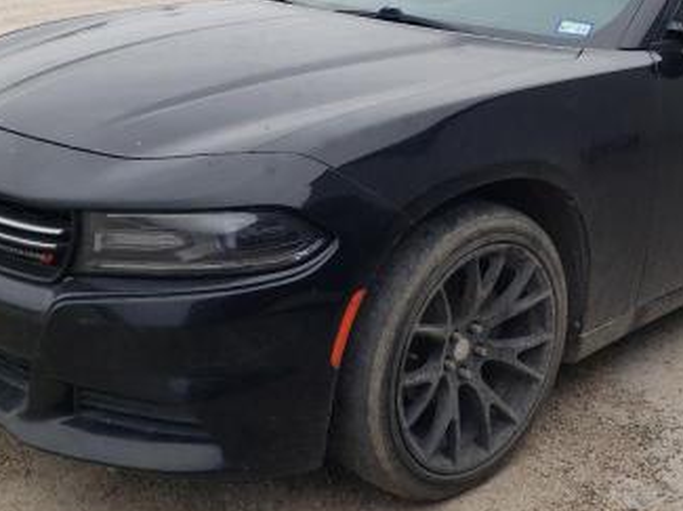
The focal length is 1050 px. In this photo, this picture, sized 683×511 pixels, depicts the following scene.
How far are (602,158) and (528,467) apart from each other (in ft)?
2.83

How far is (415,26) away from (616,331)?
111cm

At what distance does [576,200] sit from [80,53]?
56.6 inches

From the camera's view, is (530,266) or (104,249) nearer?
(104,249)

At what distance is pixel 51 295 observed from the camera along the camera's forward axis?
89.1 inches

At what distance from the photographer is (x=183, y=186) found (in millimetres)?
2200

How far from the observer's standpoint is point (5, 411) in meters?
2.40

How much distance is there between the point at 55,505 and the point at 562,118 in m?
1.58

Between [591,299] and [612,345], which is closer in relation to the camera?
[591,299]

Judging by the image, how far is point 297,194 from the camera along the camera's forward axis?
7.25 feet

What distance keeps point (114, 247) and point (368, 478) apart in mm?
825

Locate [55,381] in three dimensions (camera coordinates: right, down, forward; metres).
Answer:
(-0.60, 0.26, 2.32)

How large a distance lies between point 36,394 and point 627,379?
185 cm

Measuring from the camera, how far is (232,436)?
2292 millimetres

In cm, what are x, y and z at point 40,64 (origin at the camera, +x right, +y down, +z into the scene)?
(-81, -52, 293)

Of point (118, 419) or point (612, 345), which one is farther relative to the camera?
point (612, 345)

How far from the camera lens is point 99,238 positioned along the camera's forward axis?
223cm

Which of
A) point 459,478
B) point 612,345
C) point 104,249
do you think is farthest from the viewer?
point 612,345

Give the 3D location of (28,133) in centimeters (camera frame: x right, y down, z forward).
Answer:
(-71, -28, 247)

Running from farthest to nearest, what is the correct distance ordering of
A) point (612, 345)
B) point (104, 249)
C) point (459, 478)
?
point (612, 345)
point (459, 478)
point (104, 249)

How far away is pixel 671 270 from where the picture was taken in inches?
124

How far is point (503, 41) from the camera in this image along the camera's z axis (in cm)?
297

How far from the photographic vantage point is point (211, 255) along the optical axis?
221 centimetres
